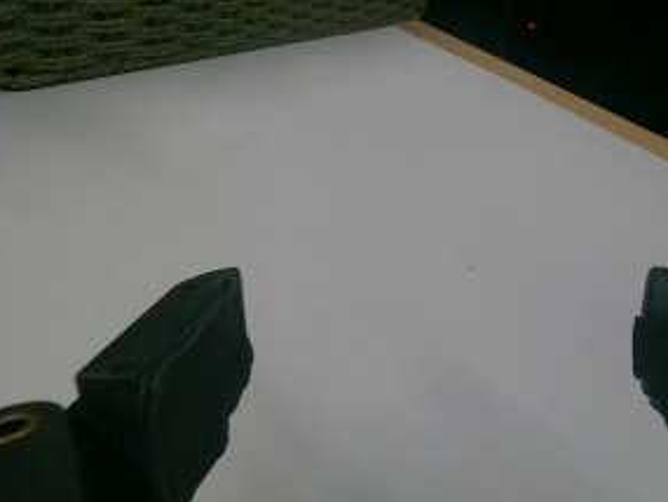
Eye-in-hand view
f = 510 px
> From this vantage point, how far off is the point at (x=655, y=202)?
306 mm from the camera.
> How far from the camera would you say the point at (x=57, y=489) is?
Roughly 54 mm from the viewpoint.
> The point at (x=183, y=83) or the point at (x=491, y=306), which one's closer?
the point at (x=491, y=306)
